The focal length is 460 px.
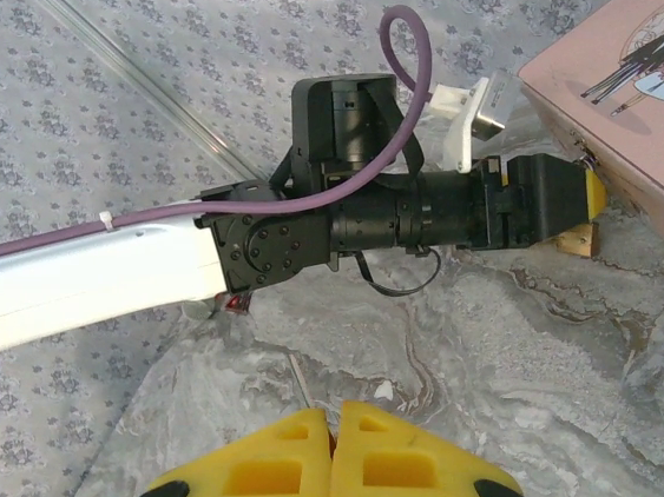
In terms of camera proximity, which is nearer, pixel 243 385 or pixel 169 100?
pixel 243 385

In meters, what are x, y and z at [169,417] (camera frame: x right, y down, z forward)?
(-0.228, 0.238, 0.636)

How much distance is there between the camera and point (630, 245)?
33.8cm

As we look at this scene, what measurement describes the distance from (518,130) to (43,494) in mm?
850

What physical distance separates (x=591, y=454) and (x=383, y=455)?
266 millimetres

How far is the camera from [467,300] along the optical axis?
409 millimetres

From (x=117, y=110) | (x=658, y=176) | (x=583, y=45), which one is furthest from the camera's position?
(x=117, y=110)

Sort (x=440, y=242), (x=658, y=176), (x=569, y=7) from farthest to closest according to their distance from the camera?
(x=569, y=7) > (x=440, y=242) > (x=658, y=176)

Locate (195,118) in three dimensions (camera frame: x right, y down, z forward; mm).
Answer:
(-277, -263, 930)

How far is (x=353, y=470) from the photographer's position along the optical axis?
6.7cm

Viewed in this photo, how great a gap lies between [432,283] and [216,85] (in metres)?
0.60

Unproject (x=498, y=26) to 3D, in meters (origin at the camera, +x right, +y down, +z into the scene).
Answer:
(0.203, -0.271, 0.565)

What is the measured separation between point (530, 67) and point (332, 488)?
0.43 m

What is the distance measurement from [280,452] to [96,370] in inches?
32.29

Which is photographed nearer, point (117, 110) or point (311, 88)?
point (311, 88)

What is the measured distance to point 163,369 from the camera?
0.74 metres

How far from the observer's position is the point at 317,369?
19.18 inches

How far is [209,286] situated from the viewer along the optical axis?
0.29 m

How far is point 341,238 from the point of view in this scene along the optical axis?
0.999 feet

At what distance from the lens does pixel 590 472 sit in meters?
0.27

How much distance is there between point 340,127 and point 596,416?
0.794ft

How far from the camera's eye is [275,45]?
2.359 ft

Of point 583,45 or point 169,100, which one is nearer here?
point 583,45
